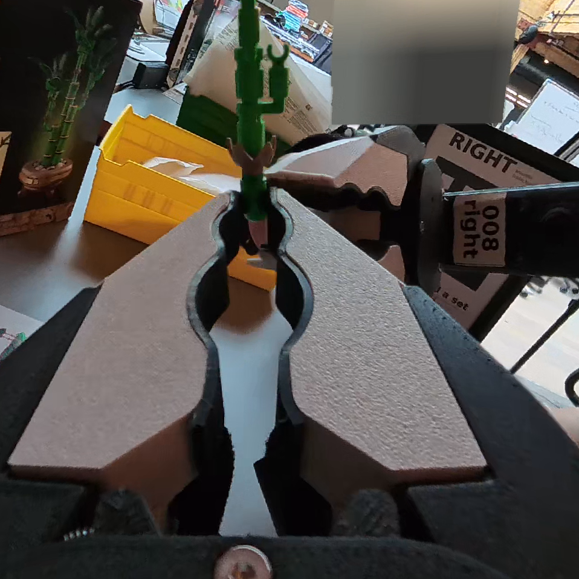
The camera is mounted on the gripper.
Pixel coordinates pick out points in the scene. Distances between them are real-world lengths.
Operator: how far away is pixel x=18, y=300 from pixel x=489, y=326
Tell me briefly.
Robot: Somewhere around 64.5 centimetres.
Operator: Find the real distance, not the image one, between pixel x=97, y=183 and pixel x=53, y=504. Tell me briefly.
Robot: Just about 54.6 centimetres.
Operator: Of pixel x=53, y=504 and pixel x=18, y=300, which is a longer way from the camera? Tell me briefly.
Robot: Pixel x=18, y=300 is deeper.
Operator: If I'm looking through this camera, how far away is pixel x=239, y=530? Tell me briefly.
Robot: Close to 37.7 centimetres.
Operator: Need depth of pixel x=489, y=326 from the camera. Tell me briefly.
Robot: Looks like 77.1 centimetres.
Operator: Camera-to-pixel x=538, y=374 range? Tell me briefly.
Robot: Its depth is about 303.6 centimetres.
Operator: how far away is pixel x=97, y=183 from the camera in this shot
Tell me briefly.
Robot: 54.6 centimetres, roughly.
